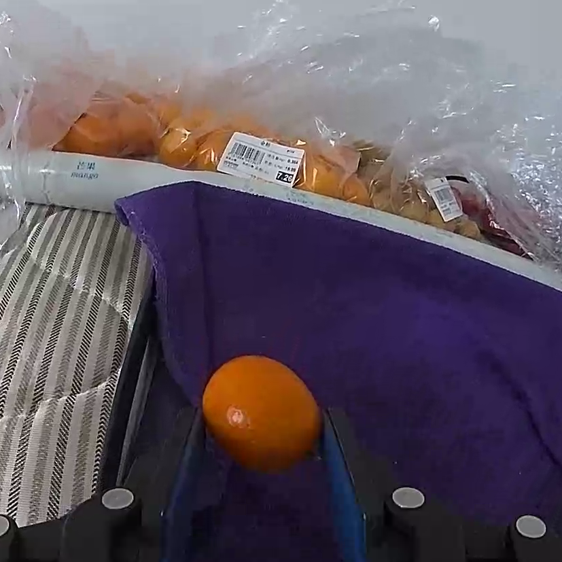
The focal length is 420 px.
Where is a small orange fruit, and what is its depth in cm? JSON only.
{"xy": [261, 412], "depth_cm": 10.5}
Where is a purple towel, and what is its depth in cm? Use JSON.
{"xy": [480, 379], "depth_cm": 22.0}
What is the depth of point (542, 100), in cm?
27.6
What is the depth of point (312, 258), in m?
0.237
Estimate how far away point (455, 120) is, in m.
0.313
